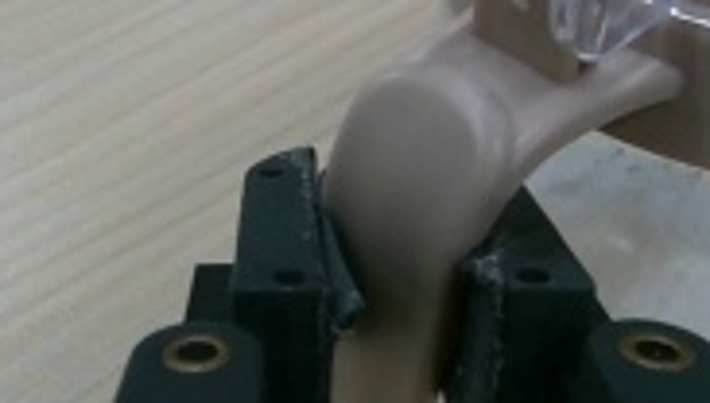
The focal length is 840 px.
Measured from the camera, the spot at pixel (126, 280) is 6.7 inches away.
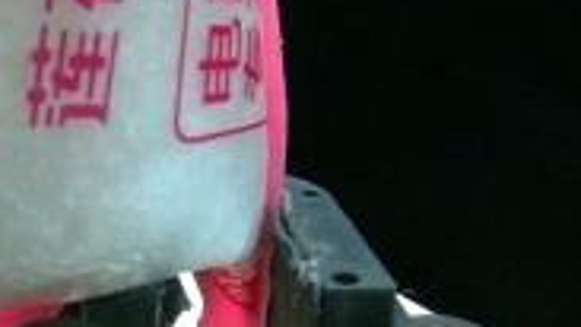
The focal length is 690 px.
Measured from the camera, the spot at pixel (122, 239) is 3.0 inches away.
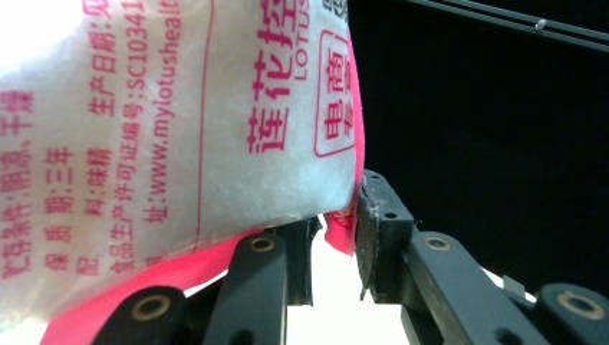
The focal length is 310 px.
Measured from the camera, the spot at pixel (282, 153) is 3.0 inches away.
